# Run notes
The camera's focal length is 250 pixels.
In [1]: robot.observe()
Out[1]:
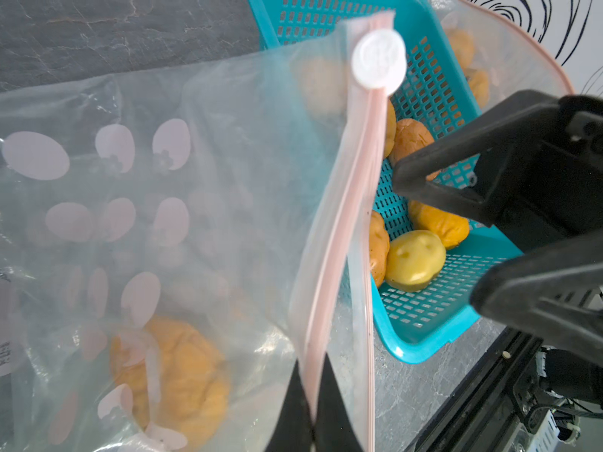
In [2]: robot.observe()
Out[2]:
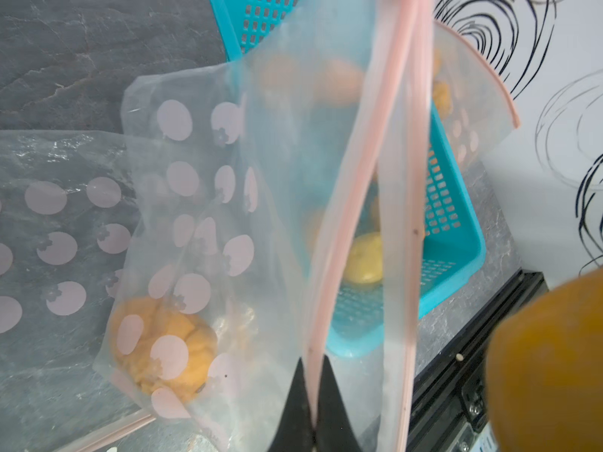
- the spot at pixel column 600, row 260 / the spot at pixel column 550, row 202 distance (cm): 14.0
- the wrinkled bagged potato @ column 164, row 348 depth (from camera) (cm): 20.3
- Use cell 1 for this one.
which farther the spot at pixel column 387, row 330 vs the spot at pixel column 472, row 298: spot at pixel column 387, row 330
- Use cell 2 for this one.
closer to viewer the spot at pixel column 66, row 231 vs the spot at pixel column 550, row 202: spot at pixel column 66, row 231
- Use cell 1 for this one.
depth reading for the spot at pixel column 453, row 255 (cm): 33.5
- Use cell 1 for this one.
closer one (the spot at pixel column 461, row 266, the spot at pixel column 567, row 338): spot at pixel column 567, row 338
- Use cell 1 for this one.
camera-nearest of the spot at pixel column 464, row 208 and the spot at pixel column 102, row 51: spot at pixel column 464, row 208
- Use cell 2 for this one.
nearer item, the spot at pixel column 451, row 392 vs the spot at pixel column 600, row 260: spot at pixel column 451, row 392
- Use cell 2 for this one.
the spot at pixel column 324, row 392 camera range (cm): 7.2
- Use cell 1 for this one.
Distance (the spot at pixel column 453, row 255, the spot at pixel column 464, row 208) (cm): 23.1
